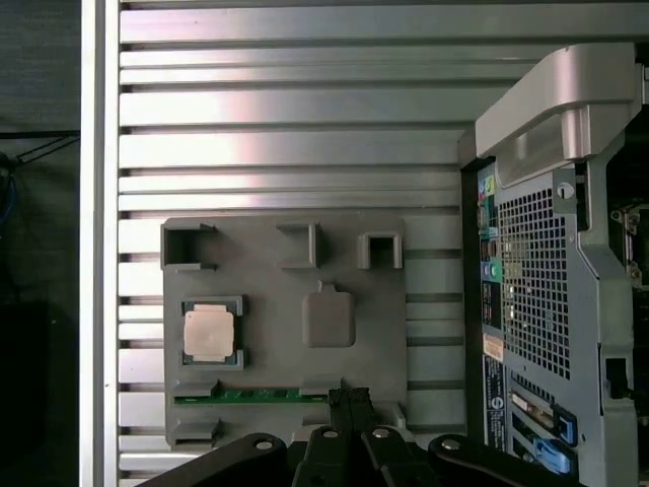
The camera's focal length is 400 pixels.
Question: How much is the distance from the cpu at (211, 331) to the green memory stick at (255, 397)?
Answer: 6.7 centimeters

Question: Is the green memory stick at (255, 397) less than 72 centimeters away from where the picture was taken?
Answer: Yes

Question: Which is the more distant of the cpu at (211, 331) and the spot at (48, 143)?
Answer: The spot at (48, 143)

Question: Which of these two is further from the camera: the spot at (30, 202), the spot at (619, 353)?
Answer: The spot at (30, 202)

Question: what is distance of the spot at (68, 392) to the camera
Answer: 120.1 centimeters

